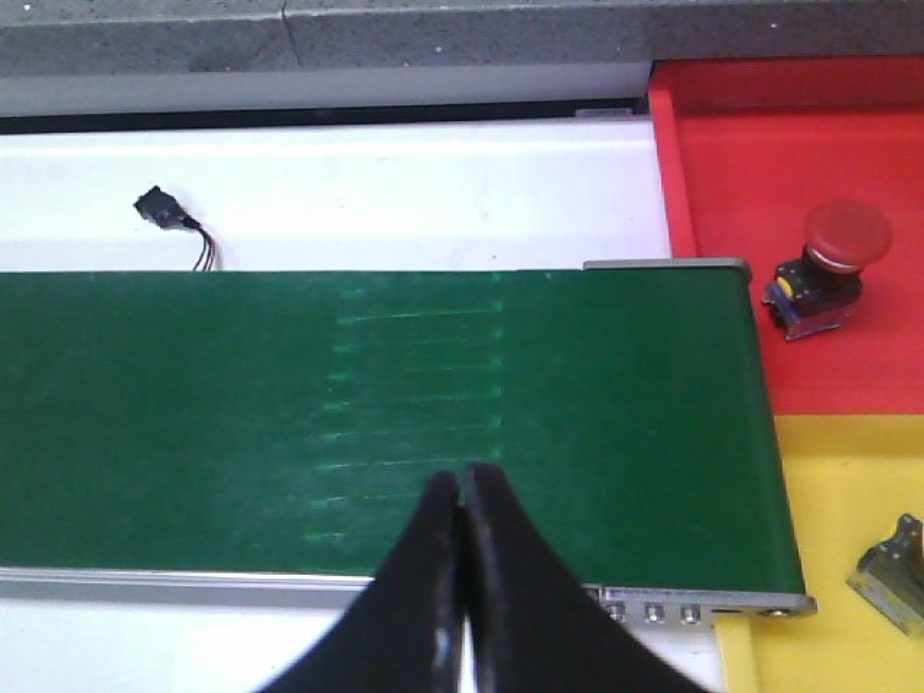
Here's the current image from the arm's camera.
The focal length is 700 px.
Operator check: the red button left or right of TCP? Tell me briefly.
Right, I think.

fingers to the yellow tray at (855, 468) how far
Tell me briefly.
Close to 0.295 metres.

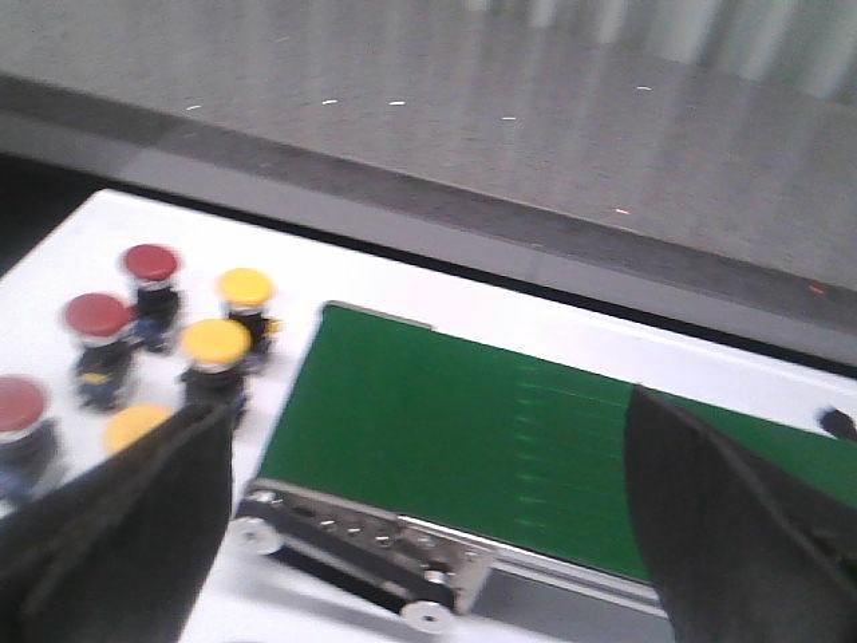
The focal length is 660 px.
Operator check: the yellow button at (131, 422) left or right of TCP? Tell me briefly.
Left, I think.

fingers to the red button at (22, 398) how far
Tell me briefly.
Close to 0.307 metres.

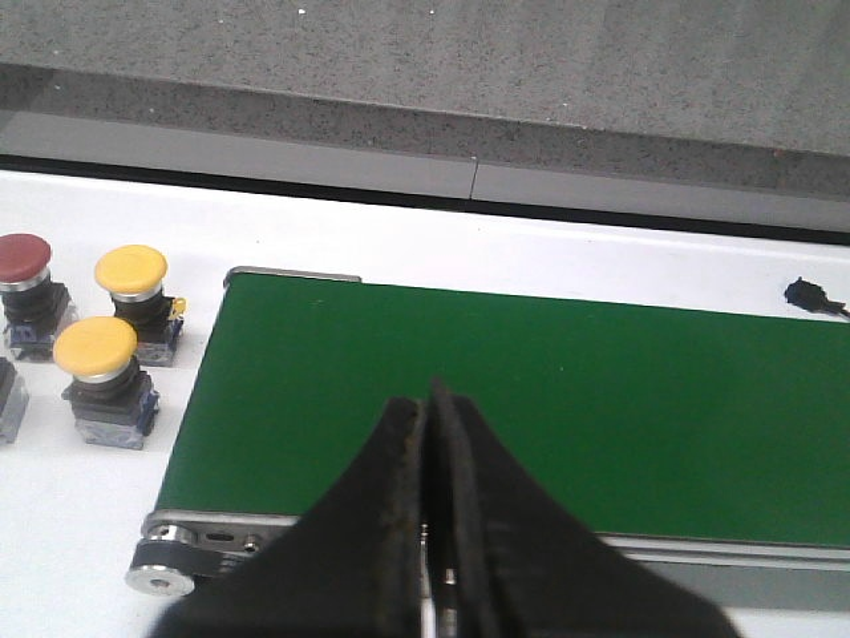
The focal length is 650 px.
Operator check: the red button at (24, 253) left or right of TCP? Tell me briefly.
Left, I think.

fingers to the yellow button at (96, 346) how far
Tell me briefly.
Close to 0.271 metres.

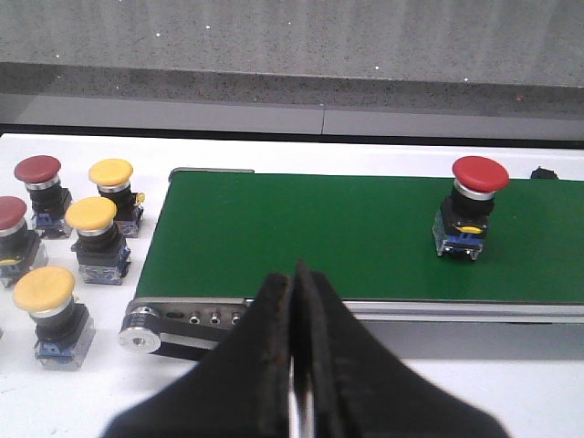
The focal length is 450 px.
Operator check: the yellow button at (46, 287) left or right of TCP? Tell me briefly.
Left, I think.

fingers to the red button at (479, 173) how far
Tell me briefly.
Close to 0.261 metres.

